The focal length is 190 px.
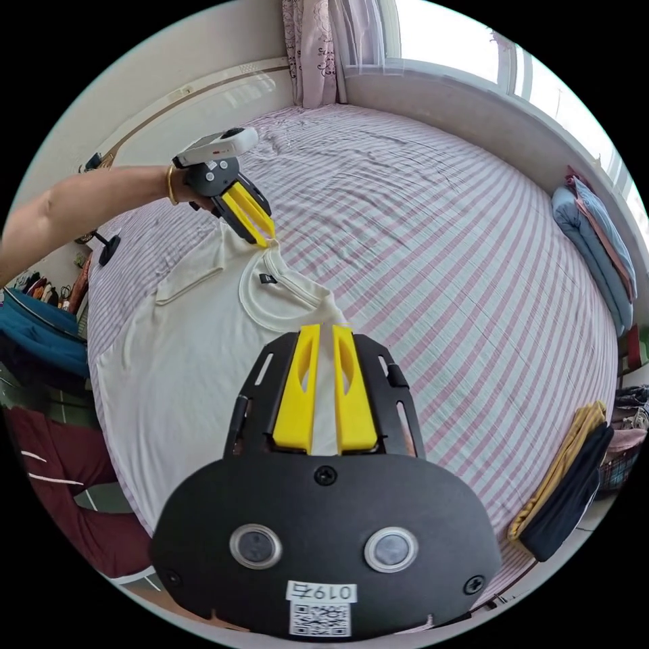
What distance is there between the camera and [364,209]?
1.127ft

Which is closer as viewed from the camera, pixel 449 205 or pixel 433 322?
pixel 433 322

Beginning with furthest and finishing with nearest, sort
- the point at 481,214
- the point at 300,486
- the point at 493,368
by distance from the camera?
the point at 481,214 → the point at 493,368 → the point at 300,486

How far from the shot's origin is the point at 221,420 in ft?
0.783

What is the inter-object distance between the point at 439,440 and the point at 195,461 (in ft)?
1.223

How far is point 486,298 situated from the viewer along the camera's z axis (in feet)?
0.840

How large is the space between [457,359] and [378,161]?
57.0cm

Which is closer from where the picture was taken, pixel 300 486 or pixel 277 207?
pixel 300 486

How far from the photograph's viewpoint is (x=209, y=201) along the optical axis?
8.31 inches

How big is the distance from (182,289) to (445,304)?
0.512 m

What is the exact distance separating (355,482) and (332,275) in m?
0.289

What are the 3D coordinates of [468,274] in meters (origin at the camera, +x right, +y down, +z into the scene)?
(0.254, -0.096, 0.273)

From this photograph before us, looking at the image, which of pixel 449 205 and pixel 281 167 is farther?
pixel 281 167

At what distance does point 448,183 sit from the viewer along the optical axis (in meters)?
0.358

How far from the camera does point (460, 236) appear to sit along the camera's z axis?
0.300 m

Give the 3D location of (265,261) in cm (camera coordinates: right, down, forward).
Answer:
(-11.2, -12.3, 32.3)

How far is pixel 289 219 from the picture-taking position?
37.0cm

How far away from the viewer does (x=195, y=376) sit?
266 millimetres

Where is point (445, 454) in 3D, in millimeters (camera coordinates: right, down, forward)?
(164, 173, 193)

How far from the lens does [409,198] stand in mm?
343

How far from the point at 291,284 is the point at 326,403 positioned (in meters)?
0.181

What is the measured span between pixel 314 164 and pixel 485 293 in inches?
22.32

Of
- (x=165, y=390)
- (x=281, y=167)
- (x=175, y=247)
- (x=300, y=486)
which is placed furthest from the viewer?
(x=281, y=167)
